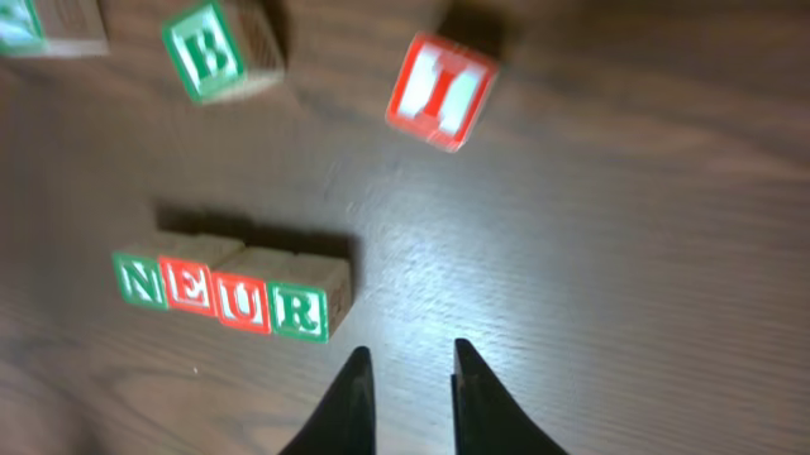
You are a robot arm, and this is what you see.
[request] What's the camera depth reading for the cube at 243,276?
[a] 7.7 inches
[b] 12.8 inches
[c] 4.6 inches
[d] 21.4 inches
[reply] a
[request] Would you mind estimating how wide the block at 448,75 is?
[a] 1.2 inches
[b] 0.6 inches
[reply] a
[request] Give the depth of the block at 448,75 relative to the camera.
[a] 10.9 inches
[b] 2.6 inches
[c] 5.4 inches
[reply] c
